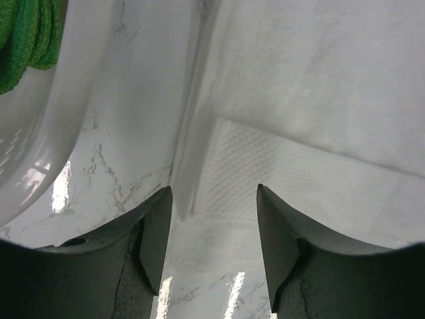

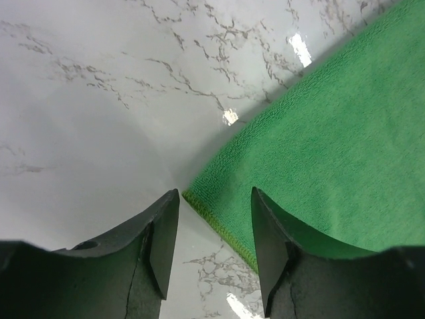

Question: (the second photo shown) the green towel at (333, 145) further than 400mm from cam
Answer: No

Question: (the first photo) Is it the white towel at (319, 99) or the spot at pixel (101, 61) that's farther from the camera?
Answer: The white towel at (319, 99)

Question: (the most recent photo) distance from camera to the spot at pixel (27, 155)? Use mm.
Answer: 138mm

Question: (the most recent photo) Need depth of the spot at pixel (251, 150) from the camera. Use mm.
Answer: 165mm

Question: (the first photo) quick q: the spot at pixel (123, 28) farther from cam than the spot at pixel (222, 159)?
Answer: No

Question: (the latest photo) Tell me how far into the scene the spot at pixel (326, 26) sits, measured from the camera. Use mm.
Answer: 170mm

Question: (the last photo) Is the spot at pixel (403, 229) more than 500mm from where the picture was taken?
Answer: No

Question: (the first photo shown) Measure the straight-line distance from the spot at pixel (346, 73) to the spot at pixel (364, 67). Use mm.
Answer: 20mm

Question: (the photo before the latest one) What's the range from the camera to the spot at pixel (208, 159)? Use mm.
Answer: 209mm

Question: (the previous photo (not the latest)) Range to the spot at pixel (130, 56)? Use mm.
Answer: 168mm

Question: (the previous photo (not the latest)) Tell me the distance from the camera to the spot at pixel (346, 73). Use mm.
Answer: 219mm

